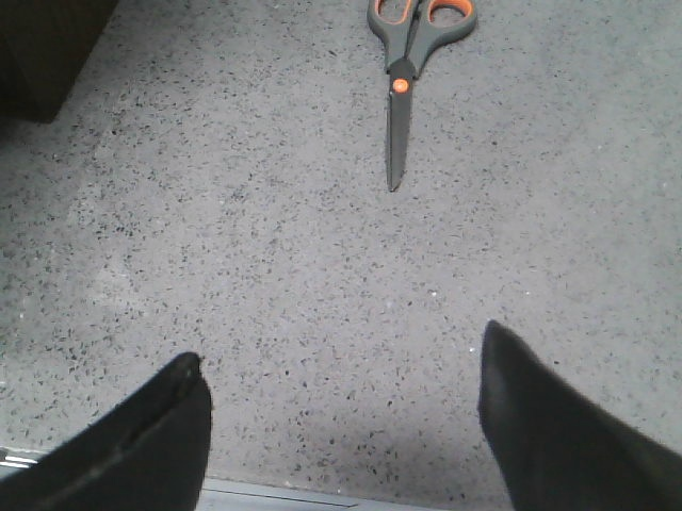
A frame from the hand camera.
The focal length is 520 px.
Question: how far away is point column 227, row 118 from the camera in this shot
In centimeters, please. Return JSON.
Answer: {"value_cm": 32.1}

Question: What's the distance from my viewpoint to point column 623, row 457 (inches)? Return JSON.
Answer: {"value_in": 2.8}

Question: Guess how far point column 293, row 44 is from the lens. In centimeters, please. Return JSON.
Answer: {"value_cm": 36.0}

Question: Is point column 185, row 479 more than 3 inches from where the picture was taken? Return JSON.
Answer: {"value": true}

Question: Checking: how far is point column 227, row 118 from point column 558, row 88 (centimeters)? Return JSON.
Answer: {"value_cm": 23.1}

